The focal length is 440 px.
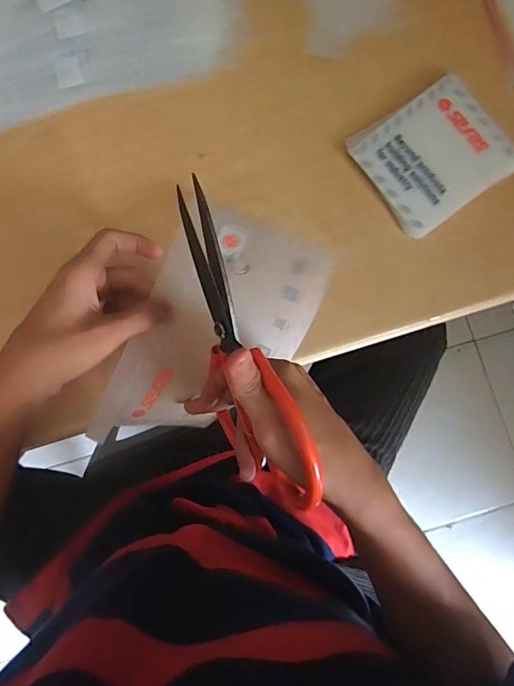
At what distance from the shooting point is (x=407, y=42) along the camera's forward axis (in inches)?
15.40

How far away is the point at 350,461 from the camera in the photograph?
0.912 feet

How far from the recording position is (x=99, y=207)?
349mm

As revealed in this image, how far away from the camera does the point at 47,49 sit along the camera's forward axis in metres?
0.348

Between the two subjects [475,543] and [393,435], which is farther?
[475,543]

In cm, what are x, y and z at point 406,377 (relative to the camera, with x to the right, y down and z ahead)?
(18.5, 4.3, 59.5)

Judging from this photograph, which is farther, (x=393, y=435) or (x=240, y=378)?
(x=393, y=435)

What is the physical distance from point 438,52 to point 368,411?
1.252 feet

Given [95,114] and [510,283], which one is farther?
[510,283]

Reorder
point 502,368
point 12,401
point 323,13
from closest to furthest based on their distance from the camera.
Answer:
1. point 12,401
2. point 323,13
3. point 502,368

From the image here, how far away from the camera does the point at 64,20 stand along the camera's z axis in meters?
0.351

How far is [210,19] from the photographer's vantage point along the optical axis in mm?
370

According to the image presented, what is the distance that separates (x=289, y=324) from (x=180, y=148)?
6.94 inches

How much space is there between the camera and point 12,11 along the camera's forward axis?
34.5cm

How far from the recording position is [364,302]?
0.381 meters

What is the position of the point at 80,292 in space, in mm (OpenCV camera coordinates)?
(-116, -33, 270)

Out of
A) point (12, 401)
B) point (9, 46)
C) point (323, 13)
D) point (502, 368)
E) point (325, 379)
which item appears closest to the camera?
point (12, 401)

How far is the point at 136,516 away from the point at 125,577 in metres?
0.116

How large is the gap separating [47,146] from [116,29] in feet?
0.391

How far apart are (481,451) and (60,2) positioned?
1.259 metres

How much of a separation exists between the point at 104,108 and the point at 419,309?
1.036 feet

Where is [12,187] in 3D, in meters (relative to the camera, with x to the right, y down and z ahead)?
(-0.210, -0.133, 0.344)

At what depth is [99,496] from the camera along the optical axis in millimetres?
614
